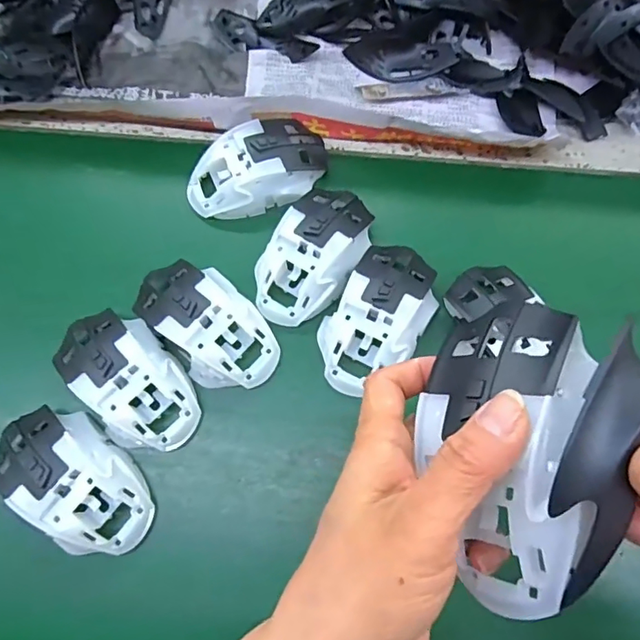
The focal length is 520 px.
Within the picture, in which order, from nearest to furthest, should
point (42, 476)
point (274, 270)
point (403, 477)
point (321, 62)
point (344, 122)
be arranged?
point (403, 477) → point (42, 476) → point (274, 270) → point (344, 122) → point (321, 62)

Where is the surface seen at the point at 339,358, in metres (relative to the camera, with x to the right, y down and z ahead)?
(0.014, 0.027, 0.363)

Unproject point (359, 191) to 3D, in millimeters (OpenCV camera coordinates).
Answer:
(35, -112, 452)

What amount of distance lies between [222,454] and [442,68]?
1.232ft

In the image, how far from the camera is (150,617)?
13.40 inches

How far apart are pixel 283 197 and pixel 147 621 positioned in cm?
31.9

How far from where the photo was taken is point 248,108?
0.428m

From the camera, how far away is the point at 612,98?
17.10 inches

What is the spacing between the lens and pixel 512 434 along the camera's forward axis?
0.563 feet

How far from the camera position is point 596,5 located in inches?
17.01

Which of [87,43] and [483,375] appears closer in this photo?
[483,375]

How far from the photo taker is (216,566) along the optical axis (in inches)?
13.60

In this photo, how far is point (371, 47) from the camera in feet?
1.523

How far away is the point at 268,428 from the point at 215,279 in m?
0.113

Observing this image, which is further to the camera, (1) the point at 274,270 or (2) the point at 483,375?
(1) the point at 274,270

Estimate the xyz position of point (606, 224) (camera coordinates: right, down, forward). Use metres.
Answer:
(0.237, -0.079, 0.428)

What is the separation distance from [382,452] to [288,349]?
0.200m

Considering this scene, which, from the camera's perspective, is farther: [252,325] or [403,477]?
[252,325]

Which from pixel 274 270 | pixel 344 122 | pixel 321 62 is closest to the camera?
pixel 274 270

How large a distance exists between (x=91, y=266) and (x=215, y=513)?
23.1 centimetres

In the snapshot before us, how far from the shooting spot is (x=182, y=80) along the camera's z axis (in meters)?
0.465

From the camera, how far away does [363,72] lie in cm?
47.2
